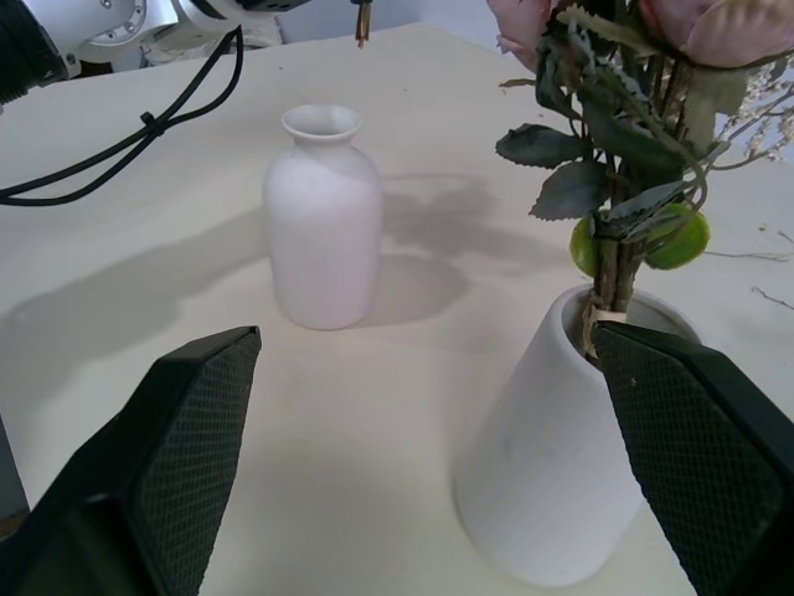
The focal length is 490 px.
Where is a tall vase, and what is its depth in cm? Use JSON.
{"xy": [324, 191], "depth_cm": 27.9}
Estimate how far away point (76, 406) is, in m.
0.286
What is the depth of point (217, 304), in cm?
35.3
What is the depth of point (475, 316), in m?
0.361
